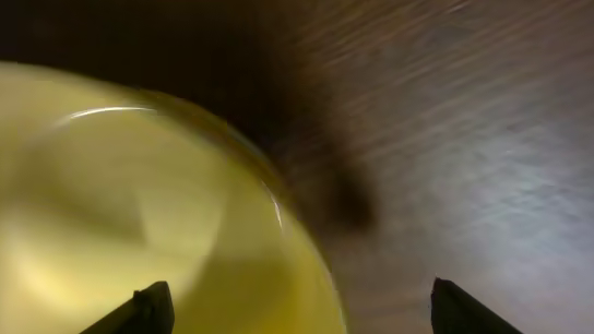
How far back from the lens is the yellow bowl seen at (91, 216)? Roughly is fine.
11 centimeters or so.
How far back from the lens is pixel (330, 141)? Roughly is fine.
10 centimeters or so.
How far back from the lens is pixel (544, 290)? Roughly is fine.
12 centimeters or so.
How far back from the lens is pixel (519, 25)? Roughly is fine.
9 centimeters or so.
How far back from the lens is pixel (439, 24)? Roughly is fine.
9 centimeters or so.
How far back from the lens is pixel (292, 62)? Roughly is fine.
10 centimeters or so.
